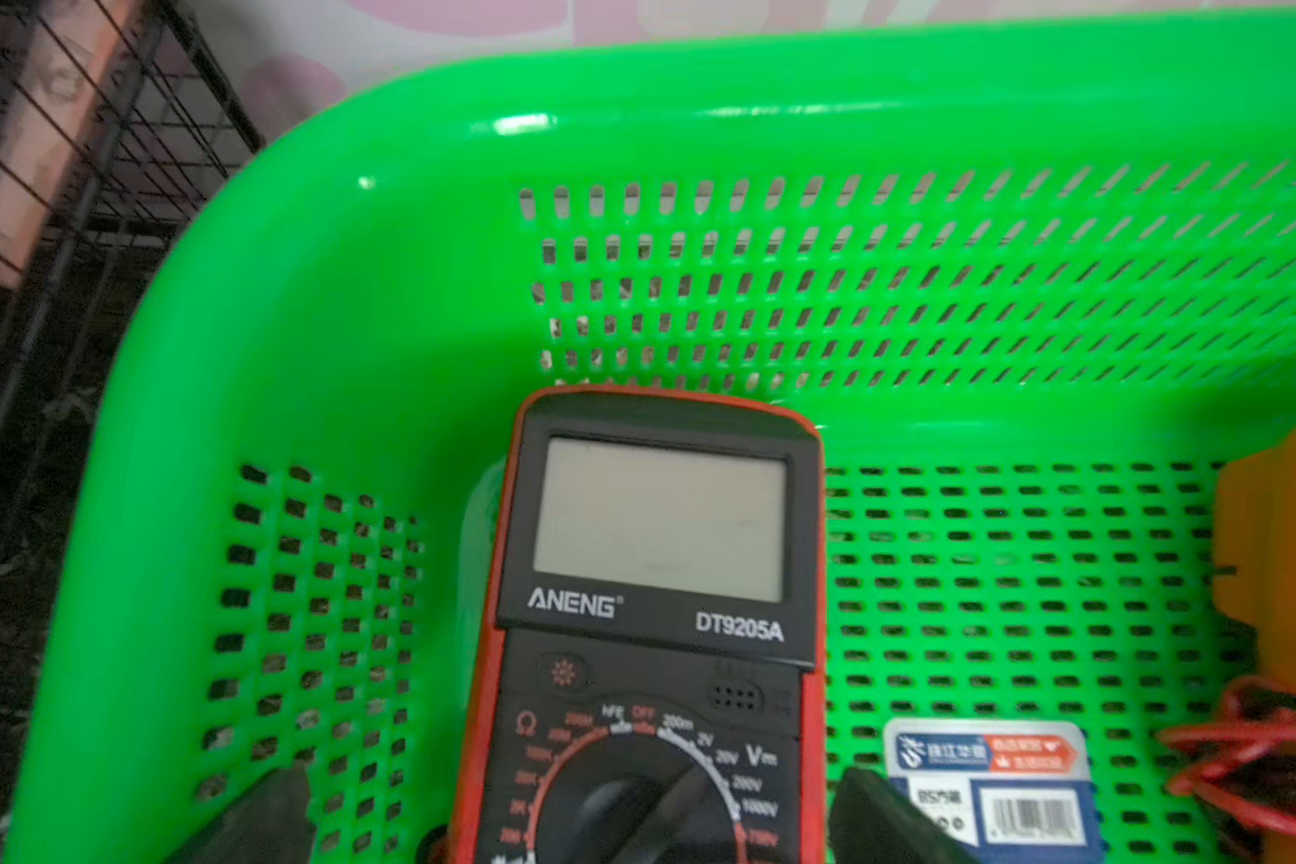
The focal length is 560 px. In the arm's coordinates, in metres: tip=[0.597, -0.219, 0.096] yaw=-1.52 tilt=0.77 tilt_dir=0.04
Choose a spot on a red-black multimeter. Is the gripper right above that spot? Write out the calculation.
Red-black multimeter: at (642, 783)
Where the gripper would land: (565, 766)
Offset right in the image ≈ 0.018 m
Offset up in the image ≈ -0.004 m
Image right, in the arm's axes = (cos(yaw), sin(yaw)) = (cos(-1.52), sin(-1.52)) = (0.051, -0.999)
Image up, in the arm's axes = (-sin(yaw), cos(yaw)) = (0.999, 0.051)
Move = offset right * image right + offset up * image up = 0.018 * (0.051, -0.999) + (-0.004) * (0.999, 0.051) = (-0.003, -0.018) m
Goal = tip + move = (0.597, -0.219) + (-0.003, -0.018) = (0.594, -0.237) m
Length of the move = sqrt((-0.003)^2 + (-0.018)^2) = 0.018 m
Lined up (within 0.02 m)? 0.018 < 0.02, so yes
